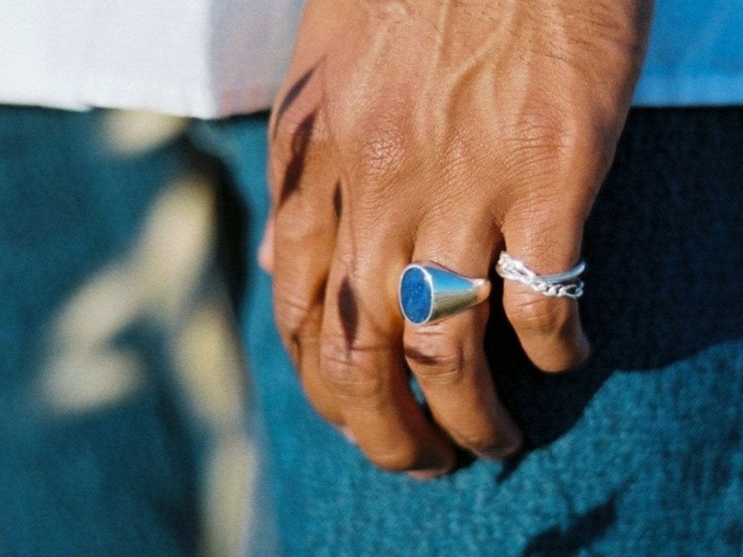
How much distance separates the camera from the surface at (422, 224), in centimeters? Around 46.0 centimeters.
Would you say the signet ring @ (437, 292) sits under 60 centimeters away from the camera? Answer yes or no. yes
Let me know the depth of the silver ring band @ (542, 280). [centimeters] Roughly 45.2 centimeters from the viewpoint.
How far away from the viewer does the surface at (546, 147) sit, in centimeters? It's about 44.7 centimeters away.
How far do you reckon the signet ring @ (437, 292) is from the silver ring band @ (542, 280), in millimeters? 25 millimeters
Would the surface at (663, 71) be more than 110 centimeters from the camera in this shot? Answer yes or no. no
